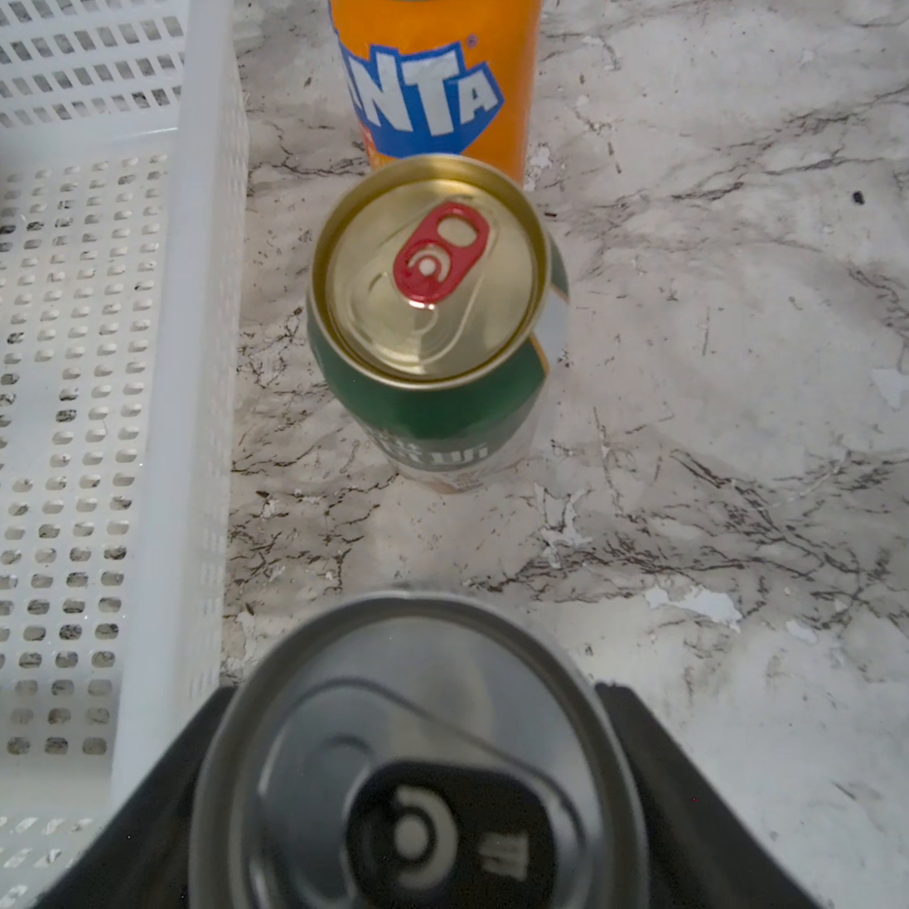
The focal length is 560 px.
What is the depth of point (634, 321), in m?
0.233
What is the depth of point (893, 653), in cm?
19.0
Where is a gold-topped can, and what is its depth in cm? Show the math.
Location: (439, 285)
Edges: (330, 384), (558, 252)
Size in pixels = √((558 − 330)² + (384 − 252)²) = 263 px
True size ≈ 5.8 cm
Depth = focal length × true size / size in pixels = 560 × 5.8 / 263 = 12.3 cm
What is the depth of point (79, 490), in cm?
23.9
